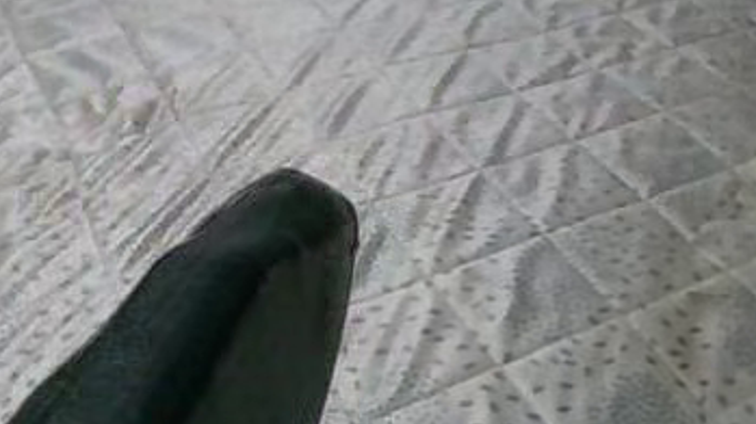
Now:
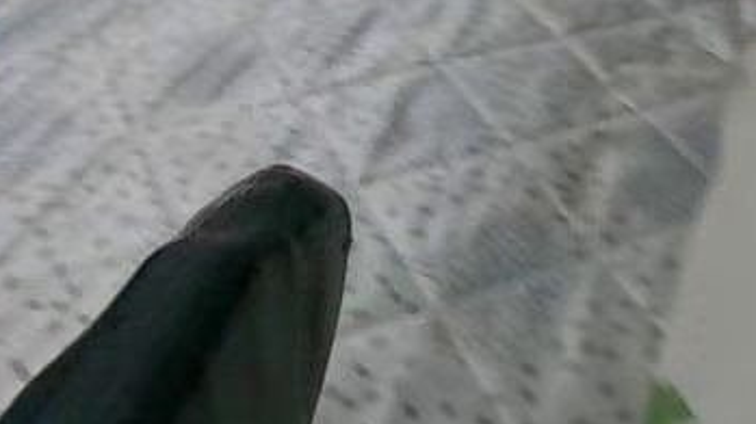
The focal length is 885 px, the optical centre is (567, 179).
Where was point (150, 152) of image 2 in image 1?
hidden
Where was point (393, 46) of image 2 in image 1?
[503, 217]
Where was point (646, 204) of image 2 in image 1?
[748, 363]
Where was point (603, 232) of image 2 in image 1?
[716, 394]
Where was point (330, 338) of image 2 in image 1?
on the gripper
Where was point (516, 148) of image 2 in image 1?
[630, 316]
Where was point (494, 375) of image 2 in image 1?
out of view
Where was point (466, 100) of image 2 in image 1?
[577, 269]
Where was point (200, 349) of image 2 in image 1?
on the gripper
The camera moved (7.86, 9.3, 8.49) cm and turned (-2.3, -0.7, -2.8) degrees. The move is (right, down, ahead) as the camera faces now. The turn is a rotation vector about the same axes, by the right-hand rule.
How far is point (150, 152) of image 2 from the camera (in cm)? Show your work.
In image 1: hidden, so can't triangulate
Estimated depth ≈ 51.8 cm
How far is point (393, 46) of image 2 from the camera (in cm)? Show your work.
In image 1: (503, 217)
Lens distortion: small
With the camera's turn undone = (503, 217) rotated by (2.3, 0.7, 2.8) degrees = (513, 179)
Disparity in y = 179 - 46 = 133 px
Pixels from centre = 179 - 179 = 0 px
Depth = (focal length × move down - pixels from centre × move ahead) / disparity = (885 × 9.3 - 0 × 8.49) / 133 = (8230.5 - 0) / 133 = 8230.5 / 133 = 61.9 cm
